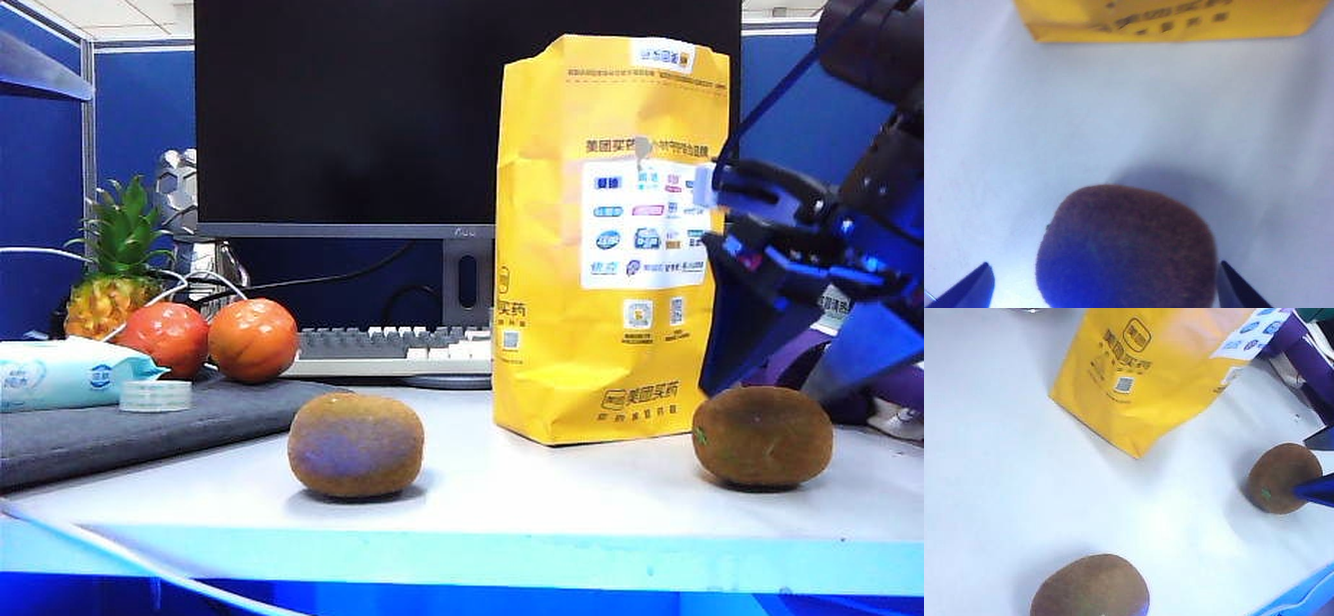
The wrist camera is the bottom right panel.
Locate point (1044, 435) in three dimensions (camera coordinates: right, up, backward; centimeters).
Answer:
(-6.6, 2.1, -41.5)

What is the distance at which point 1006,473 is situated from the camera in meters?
0.381

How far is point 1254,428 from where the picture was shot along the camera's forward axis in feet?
1.694

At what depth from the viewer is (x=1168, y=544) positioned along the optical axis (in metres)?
0.394

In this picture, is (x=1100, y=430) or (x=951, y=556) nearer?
(x=951, y=556)

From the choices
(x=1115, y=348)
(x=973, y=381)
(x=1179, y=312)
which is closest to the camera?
(x=1179, y=312)

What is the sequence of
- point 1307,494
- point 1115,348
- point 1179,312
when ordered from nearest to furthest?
point 1179,312, point 1115,348, point 1307,494

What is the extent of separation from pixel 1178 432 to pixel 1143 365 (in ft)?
0.405

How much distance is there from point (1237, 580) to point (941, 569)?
0.210 meters

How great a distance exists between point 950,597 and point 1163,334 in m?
0.207

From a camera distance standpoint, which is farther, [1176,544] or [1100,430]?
[1100,430]

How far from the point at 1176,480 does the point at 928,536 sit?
0.634 ft

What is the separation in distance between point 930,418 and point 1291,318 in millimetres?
384

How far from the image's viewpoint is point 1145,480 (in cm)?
42.4

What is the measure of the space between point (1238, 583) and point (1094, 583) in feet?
0.477

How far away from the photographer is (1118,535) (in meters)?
0.383

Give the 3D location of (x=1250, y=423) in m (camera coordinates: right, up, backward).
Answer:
(0.125, 0.041, -0.521)

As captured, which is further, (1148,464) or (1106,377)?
(1148,464)

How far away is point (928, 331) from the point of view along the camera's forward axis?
1.431ft

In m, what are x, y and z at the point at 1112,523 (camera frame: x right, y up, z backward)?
(-0.012, -0.046, -0.387)

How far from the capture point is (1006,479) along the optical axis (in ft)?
1.242

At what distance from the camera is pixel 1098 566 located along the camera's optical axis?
309mm

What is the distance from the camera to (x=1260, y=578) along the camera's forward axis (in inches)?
15.90
